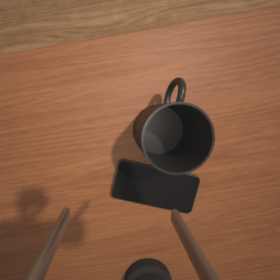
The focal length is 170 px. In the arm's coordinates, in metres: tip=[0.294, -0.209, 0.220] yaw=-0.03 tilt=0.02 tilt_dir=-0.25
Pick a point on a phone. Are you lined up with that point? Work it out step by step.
Phone: pixel (154, 187)
Going straight down, the gripper lands at: (115, 146)
Gap right in the picture ≈ 0.070 m
Gap up in the picture ≈ -0.071 m
Picture right, in the arm's axes = (cos(yaw), sin(yaw)) = (cos(-0.03), sin(-0.03)) = (1.000, -0.030)
Picture up, in the arm's axes = (-sin(yaw), cos(yaw)) = (0.030, 1.000)
Move = gap right * picture right + gap up * picture up = 0.070 * (1.000, -0.030) + (-0.071) * (0.030, 1.000) = (0.068, -0.073) m
Target = tip + move = (0.294, -0.209) + (0.068, -0.073) = (0.362, -0.282) m
Length of the move = sqrt(0.068^2 + (-0.073)^2) = 0.100 m
Lined up (within 0.02 m)? 0.100 >= 0.02, so no
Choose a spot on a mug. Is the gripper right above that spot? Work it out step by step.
Mug: pixel (175, 133)
Going straight down, the gripper lands at: (115, 146)
Gap right in the picture ≈ 0.103 m
Gap up in the picture ≈ 0.025 m
Picture right, in the arm's axes = (cos(yaw), sin(yaw)) = (cos(-0.03), sin(-0.03)) = (1.000, -0.030)
Picture up, in the arm's axes = (-sin(yaw), cos(yaw)) = (0.030, 1.000)
Move = gap right * picture right + gap up * picture up = 0.103 * (1.000, -0.030) + 0.025 * (0.030, 1.000) = (0.104, 0.022) m
Target = tip + move = (0.294, -0.209) + (0.104, 0.022) = (0.398, -0.187) m
Length of the move = sqrt(0.104^2 + 0.022^2) = 0.106 m
Lined up (within 0.02 m)? 0.106 >= 0.02, so no
